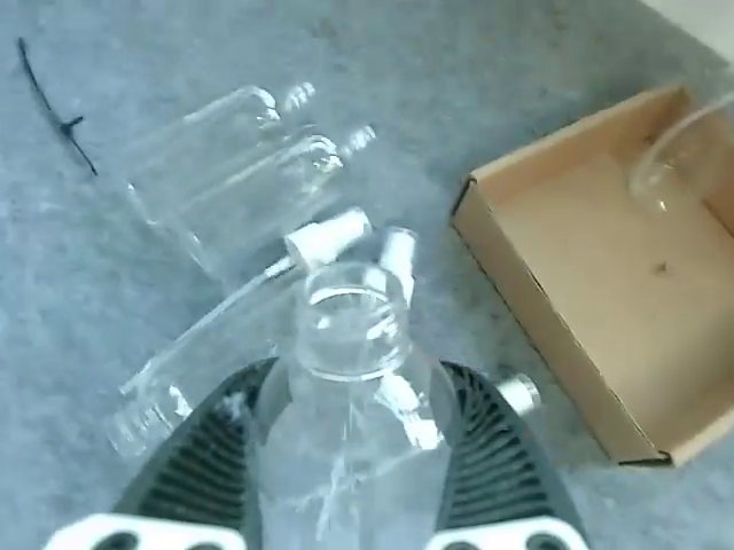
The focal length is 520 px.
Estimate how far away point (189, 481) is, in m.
0.08
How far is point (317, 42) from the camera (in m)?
0.33
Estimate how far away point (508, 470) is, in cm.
8.8
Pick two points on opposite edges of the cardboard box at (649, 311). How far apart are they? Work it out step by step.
Physical size: about 15.7 cm
Opposite edges: (557, 133), (716, 439)
Size in pixels = sqrt((716 - 557)^2 + (439 - 133)^2) = 345 px
